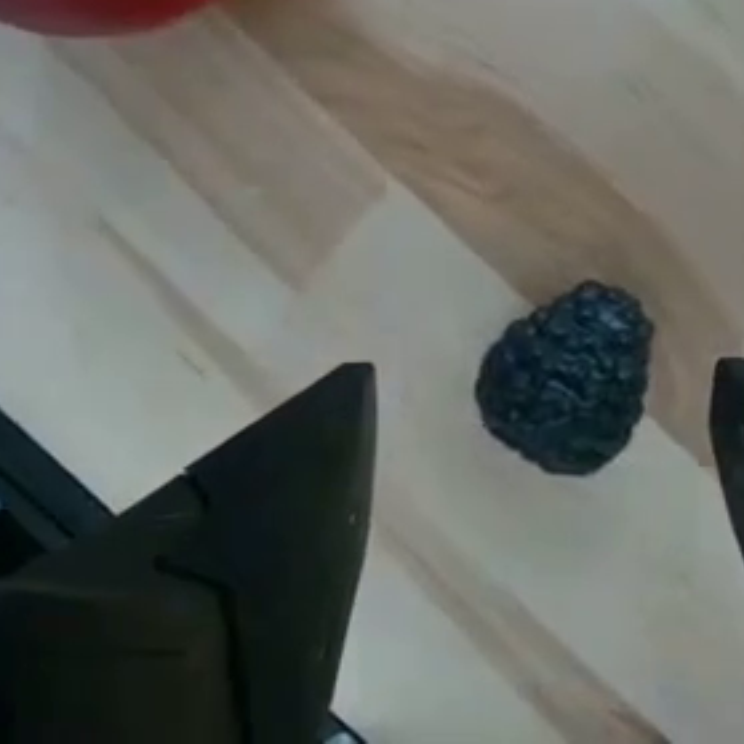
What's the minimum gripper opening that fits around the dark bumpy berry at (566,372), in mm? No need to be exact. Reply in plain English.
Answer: A grasp on the dark bumpy berry at (566,372) requires a jaw opening of about 22 mm.
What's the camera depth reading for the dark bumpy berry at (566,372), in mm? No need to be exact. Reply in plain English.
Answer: The estimated depth of the dark bumpy berry at (566,372) from the camera is 121 mm.
